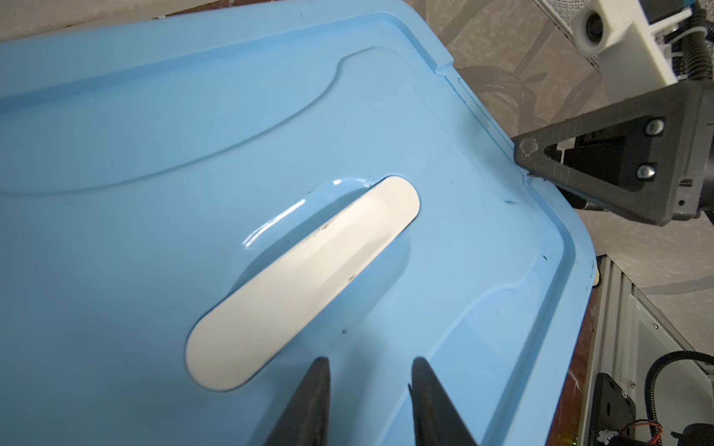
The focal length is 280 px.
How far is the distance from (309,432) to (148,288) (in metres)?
0.064

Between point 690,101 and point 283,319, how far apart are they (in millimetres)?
205

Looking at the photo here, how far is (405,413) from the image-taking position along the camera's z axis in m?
0.107

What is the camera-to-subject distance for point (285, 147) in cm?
12.5

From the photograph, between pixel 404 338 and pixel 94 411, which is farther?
pixel 404 338

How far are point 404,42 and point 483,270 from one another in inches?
5.92

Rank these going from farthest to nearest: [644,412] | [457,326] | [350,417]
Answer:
[644,412] > [457,326] > [350,417]

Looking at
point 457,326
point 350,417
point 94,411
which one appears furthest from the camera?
point 457,326

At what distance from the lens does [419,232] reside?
137 mm

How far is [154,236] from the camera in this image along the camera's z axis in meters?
0.095

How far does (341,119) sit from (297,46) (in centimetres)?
4.5

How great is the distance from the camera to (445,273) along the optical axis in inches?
5.30

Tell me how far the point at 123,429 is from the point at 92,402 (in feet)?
0.035

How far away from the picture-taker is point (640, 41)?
6.25 inches

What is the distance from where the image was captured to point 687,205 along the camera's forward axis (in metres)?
0.138

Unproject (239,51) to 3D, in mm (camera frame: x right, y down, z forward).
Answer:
(-54, -75, 130)

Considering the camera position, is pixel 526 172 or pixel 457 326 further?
pixel 526 172

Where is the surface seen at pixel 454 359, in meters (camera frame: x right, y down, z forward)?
(0.044, 0.056, 0.122)

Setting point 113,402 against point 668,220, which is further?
point 668,220

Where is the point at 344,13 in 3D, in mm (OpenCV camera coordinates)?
(-7, -118, 164)

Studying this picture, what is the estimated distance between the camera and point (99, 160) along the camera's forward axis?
3.82 inches

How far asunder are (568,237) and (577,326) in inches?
2.18

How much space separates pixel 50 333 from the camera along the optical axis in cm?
8.0
